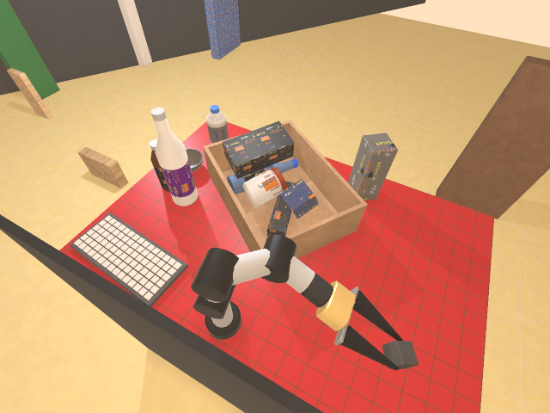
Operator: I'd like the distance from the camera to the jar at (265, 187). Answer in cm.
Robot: Close to 81.8 cm.
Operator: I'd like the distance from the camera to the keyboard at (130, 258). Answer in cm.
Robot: Close to 76.0 cm.
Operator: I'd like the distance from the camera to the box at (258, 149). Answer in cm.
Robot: Close to 82.8 cm.
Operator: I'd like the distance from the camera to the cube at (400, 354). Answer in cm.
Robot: Close to 51.5 cm.
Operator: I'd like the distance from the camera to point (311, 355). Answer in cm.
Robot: Close to 64.3 cm.
